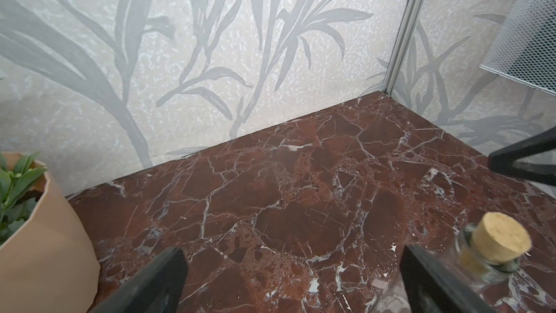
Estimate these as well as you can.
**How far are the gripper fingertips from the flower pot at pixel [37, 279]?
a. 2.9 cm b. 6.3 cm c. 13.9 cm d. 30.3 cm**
d

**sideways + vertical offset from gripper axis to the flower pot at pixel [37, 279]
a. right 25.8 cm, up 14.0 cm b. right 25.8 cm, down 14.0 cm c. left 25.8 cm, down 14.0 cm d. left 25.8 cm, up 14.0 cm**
c

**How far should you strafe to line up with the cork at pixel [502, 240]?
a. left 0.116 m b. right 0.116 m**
b

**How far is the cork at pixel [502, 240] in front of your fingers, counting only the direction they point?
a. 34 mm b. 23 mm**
b

